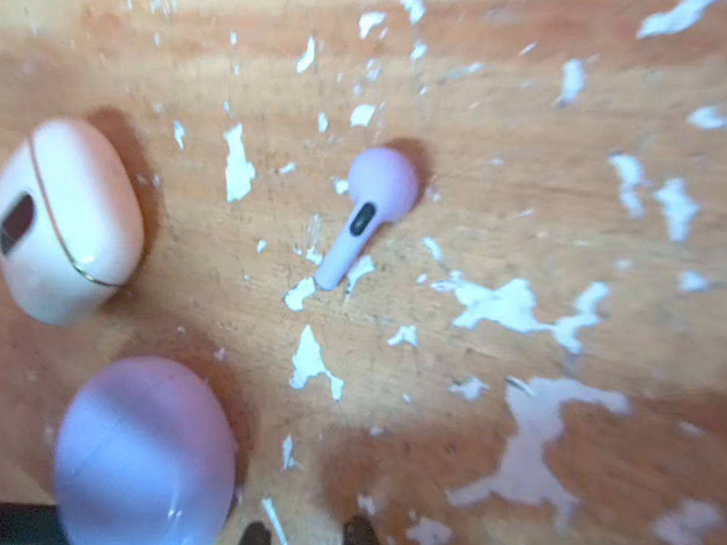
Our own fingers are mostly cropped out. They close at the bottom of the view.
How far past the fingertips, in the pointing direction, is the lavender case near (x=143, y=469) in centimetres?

1.9cm

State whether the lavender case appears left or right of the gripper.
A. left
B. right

A

